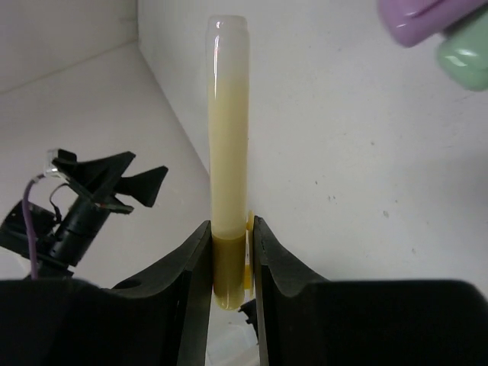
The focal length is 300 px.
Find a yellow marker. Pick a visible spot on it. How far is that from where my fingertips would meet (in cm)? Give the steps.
Where the fingertips would meet: pixel (234, 224), depth ~ 14.9 cm
Yellow marker: pixel (229, 114), depth ~ 10.0 cm
Forward = object depth - fingertip depth = 10.0 - 14.9 = -4.9 cm
Right of the fingertips ~ 0.0 cm
Down from the fingertips ~ -4.3 cm
Distance = sqrt(forward**2 + right**2 + down**2) = sqrt((-4.9)**2 + 0.0**2 + (-4.3)**2) = 6.5 cm
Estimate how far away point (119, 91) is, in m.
0.863
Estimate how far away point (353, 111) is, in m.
0.286
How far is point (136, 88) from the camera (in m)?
0.876
